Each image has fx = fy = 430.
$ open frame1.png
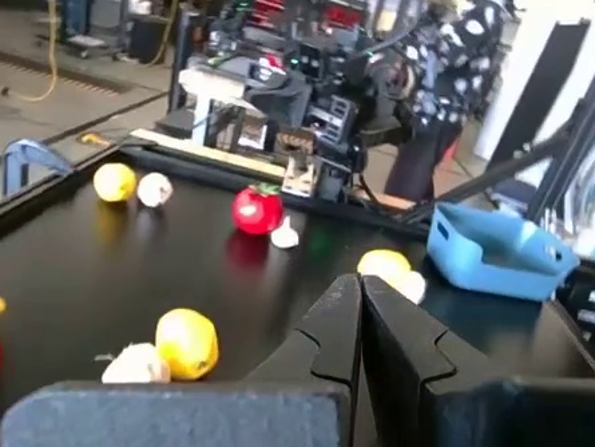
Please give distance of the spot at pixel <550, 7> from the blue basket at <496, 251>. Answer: 3750 millimetres.
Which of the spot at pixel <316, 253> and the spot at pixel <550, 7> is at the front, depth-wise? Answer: The spot at pixel <316, 253>.
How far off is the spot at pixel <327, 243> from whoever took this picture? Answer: 639 millimetres.
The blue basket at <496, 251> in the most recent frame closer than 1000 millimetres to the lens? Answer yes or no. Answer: Yes.
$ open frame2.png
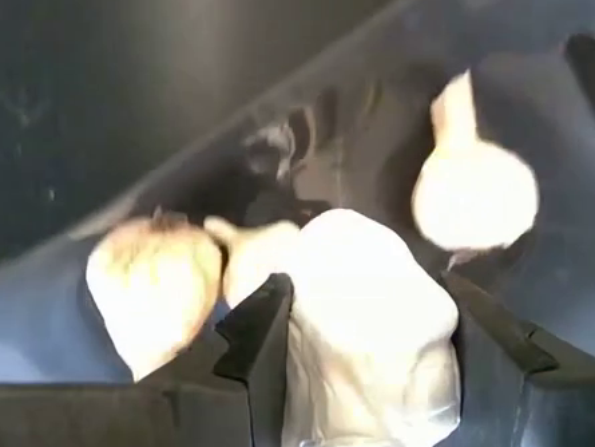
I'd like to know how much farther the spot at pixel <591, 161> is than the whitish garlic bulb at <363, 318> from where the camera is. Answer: 111 millimetres.
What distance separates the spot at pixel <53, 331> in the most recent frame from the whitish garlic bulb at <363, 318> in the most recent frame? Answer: 132 millimetres.
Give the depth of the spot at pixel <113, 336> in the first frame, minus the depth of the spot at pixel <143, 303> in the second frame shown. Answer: 253 millimetres.
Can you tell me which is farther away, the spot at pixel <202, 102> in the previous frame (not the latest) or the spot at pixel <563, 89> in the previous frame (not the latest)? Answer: The spot at pixel <563, 89> in the previous frame (not the latest).
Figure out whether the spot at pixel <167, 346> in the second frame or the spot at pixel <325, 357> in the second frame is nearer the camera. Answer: The spot at pixel <325, 357> in the second frame.
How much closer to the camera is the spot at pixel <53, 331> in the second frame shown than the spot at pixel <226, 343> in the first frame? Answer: 241 millimetres.
